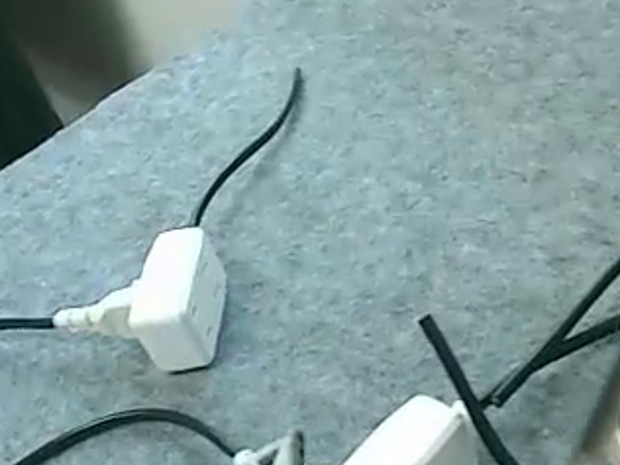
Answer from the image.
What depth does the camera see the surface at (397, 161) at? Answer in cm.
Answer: 36.0 cm
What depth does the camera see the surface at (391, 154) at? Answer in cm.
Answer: 36.5 cm
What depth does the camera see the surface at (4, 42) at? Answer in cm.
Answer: 107.7 cm
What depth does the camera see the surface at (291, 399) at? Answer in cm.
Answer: 29.0 cm
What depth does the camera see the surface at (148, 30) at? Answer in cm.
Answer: 106.5 cm
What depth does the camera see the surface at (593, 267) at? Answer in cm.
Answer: 29.6 cm
